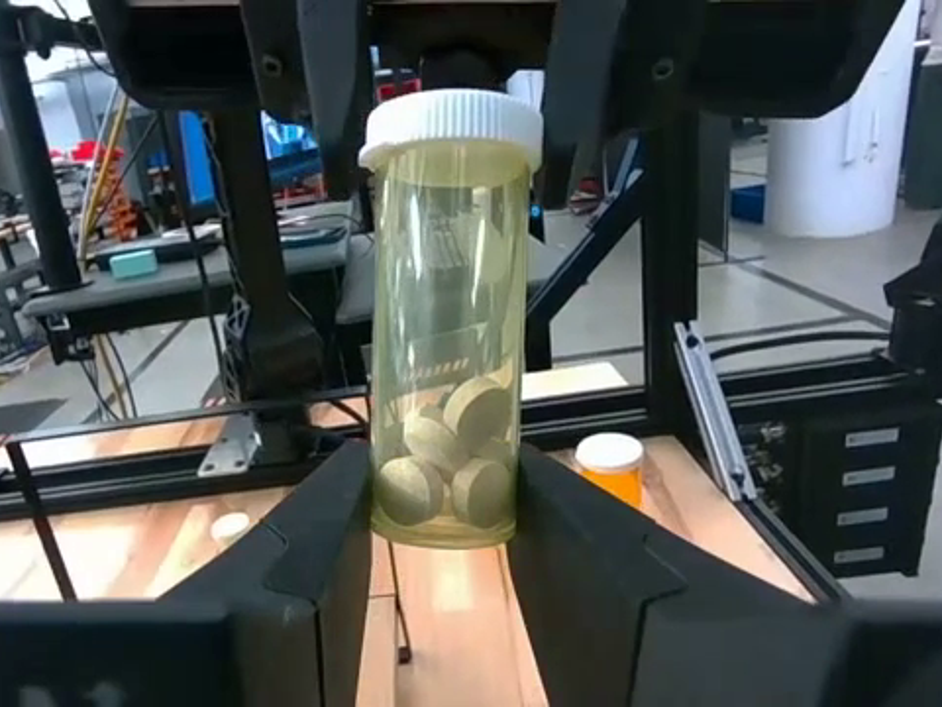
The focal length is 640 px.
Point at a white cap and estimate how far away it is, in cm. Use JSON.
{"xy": [607, 452], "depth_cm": 45.1}
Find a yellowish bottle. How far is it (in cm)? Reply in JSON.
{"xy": [450, 154], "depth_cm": 9.4}
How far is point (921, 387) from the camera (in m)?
0.554
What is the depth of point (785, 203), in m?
3.818
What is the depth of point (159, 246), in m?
0.982
